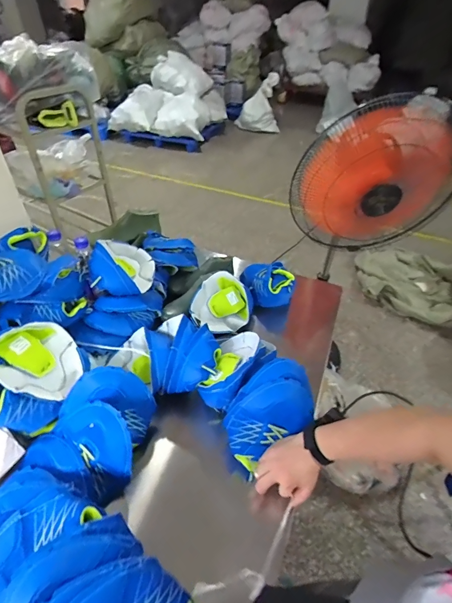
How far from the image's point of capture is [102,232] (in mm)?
1142

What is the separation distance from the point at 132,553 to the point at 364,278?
6.947 ft

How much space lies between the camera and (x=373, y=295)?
2.100m

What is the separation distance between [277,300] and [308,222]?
0.363 metres

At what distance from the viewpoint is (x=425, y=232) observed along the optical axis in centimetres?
236.4

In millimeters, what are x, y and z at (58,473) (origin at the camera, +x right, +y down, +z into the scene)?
(-282, 290, 562)

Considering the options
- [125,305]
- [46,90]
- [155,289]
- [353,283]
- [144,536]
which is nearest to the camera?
[144,536]

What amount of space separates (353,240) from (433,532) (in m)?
1.090

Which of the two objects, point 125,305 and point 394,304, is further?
point 394,304

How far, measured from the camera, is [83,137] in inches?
61.76

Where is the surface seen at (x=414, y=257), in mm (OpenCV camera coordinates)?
(1317, -310, 2328)

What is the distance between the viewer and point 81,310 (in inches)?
30.05

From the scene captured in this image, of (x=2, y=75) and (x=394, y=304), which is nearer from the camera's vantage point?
(x=2, y=75)

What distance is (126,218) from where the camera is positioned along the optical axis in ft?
3.709

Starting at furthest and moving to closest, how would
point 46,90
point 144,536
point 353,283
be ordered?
point 353,283 → point 46,90 → point 144,536

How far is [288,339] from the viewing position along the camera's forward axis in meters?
1.205

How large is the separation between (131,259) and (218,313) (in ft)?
0.928

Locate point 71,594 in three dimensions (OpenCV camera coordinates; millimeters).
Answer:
(-187, 355, 403)

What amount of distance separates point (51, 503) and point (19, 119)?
1194 mm

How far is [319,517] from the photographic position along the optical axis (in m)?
1.237

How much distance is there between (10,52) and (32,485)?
49.85 inches

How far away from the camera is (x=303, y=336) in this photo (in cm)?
117.2

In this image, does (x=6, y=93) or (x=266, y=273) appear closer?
(x=266, y=273)
